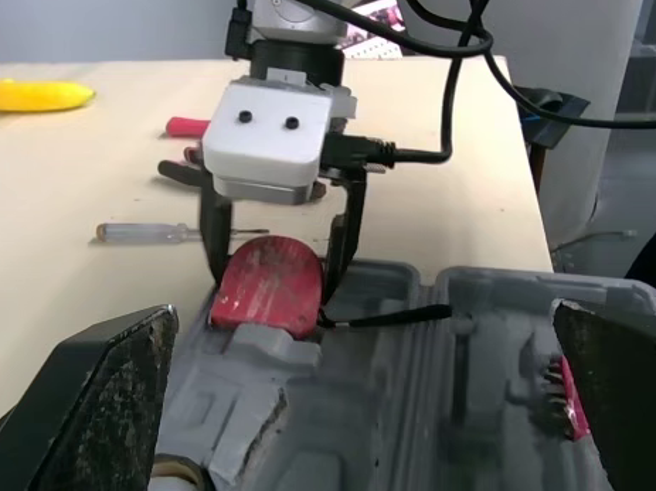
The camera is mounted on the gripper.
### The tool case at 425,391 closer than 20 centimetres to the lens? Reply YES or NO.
NO.

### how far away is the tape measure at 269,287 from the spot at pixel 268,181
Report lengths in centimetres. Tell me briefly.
~10.6 centimetres

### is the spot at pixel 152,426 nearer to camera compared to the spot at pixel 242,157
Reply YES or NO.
YES.

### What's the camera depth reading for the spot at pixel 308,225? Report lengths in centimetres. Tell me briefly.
41.0 centimetres, roughly.

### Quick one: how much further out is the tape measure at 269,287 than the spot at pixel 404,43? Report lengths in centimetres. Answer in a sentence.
That's about 4.2 centimetres.

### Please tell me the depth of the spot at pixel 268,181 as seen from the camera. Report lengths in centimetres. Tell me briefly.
Somewhere near 22.4 centimetres.

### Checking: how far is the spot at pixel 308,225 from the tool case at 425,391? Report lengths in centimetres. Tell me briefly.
Around 18.2 centimetres.

